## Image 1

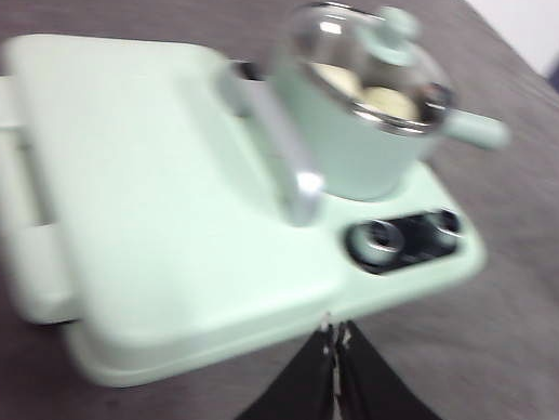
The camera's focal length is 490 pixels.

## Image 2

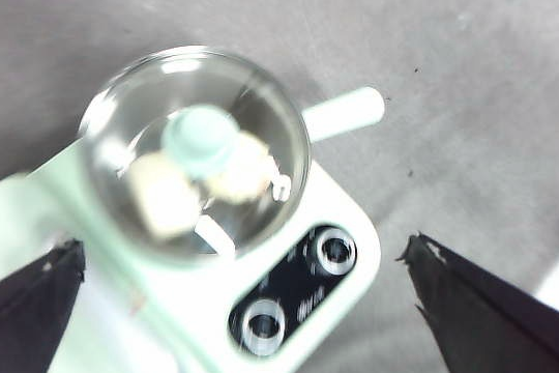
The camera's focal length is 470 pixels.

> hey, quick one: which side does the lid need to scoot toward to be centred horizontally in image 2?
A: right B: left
A: right
